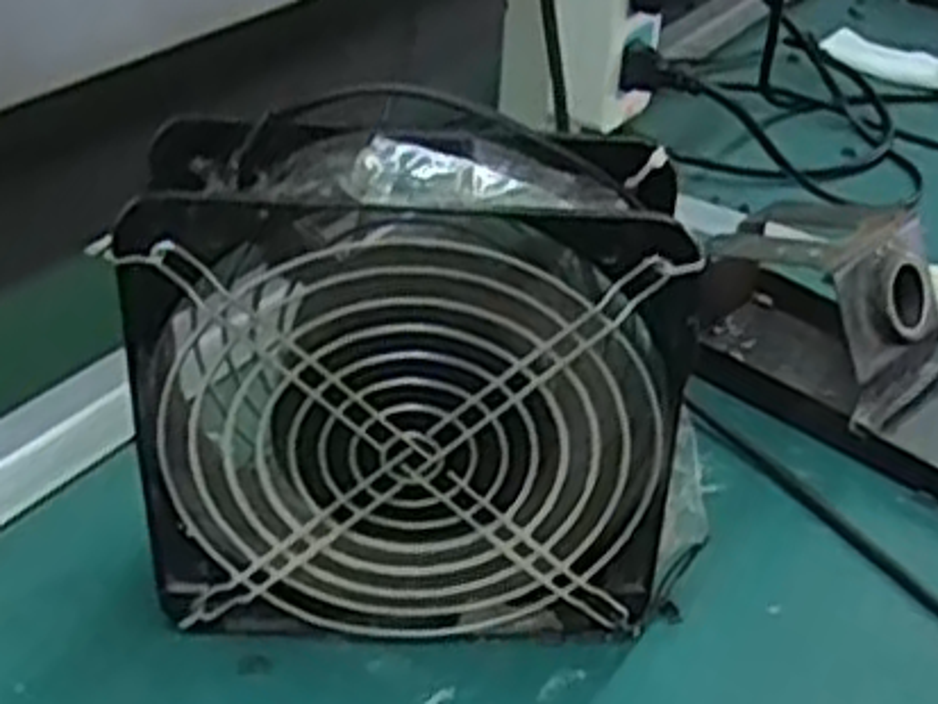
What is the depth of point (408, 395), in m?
0.36
